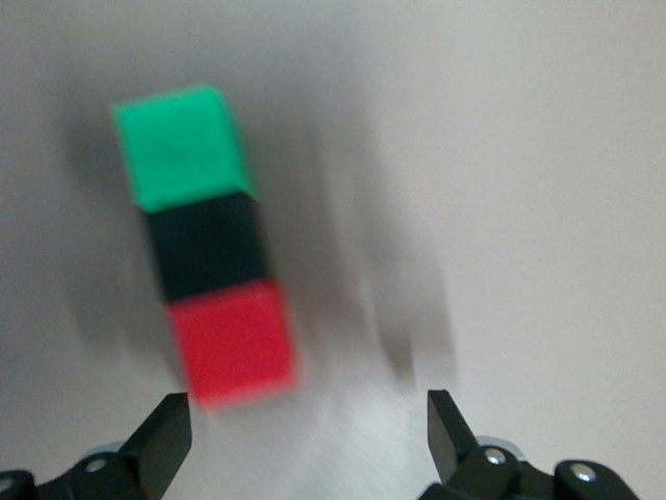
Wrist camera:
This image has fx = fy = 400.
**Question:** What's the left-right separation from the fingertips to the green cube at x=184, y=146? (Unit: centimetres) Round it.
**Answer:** left by 4

